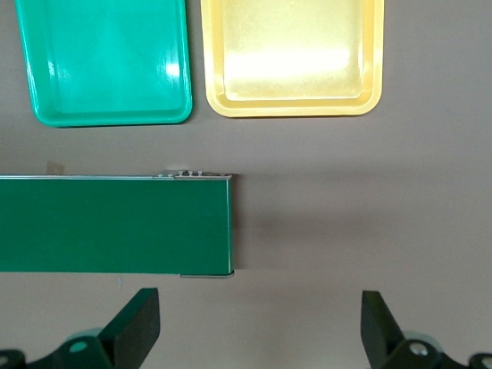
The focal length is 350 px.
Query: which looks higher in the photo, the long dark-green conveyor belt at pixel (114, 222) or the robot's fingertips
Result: The long dark-green conveyor belt at pixel (114, 222)
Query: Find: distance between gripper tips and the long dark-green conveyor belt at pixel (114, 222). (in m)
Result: About 0.432 m
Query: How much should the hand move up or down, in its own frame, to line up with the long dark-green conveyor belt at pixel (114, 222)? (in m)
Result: 0.056 m down
